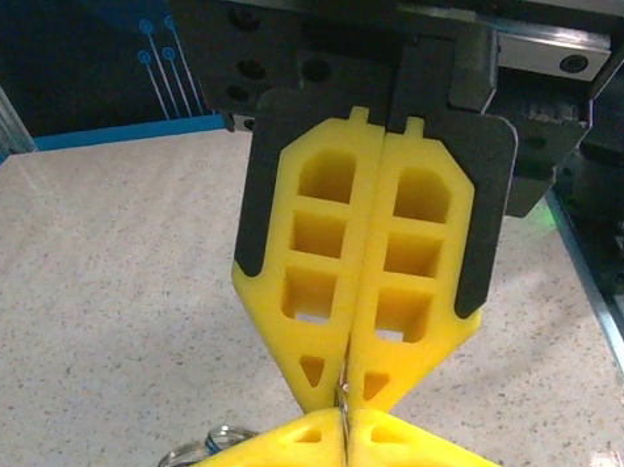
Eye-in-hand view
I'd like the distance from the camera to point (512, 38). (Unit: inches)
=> Looks like 4.4 inches.
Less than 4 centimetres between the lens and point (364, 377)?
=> No.
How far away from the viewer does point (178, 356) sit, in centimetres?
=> The camera is 41.3 centimetres from point (178, 356).
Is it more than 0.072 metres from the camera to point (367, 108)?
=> Yes.
